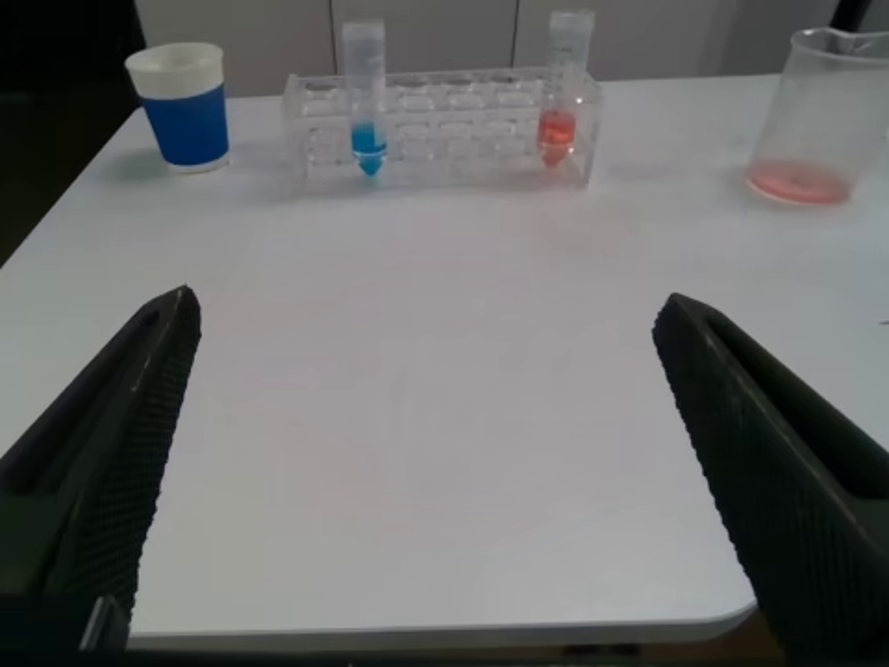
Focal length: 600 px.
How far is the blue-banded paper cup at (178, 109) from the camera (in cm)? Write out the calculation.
Real size ~ 10.6 cm
Opposite edges: (173, 45), (183, 171)
Size in the image = sqrt((183 - 173)**2 + (171 - 45)**2) = 126 px
Depth = focal length * real size / size in the image = 600 * 10.6 / 126 = 50.5 cm
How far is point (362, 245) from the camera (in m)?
0.421
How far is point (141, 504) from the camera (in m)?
0.088
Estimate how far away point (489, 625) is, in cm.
21.7
